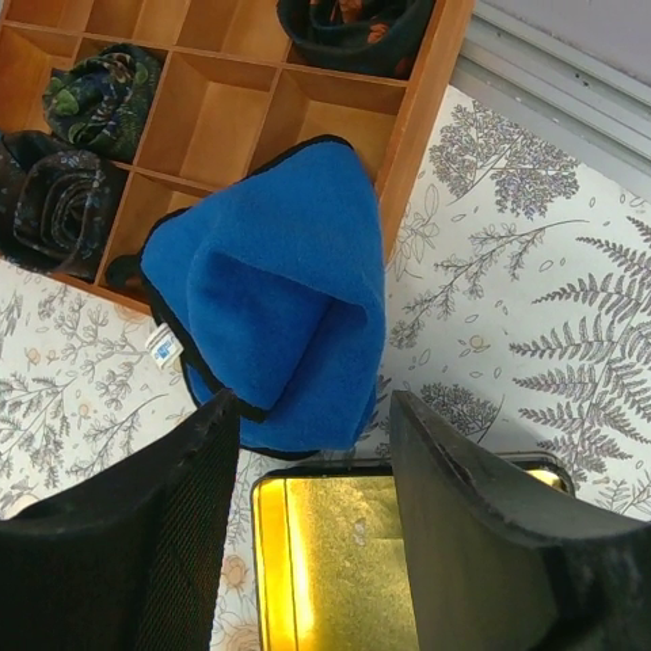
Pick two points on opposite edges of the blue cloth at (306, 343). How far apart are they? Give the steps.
True size ~ 14.2 cm
Opposite edges: (234, 186), (353, 443)
Size in pixels = sqrt((353 - 234)**2 + (443 - 186)**2) = 283 px
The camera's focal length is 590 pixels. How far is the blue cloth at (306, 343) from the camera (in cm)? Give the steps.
Depth = focal length * true size / size in pixels = 590 * 14.2 / 283 = 29.6 cm
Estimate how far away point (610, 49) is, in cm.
36.2
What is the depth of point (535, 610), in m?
0.055
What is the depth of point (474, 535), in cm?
6.9
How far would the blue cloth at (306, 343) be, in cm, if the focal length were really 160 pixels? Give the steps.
Depth = focal length * true size / size in pixels = 160 * 14.2 / 283 = 8.0 cm
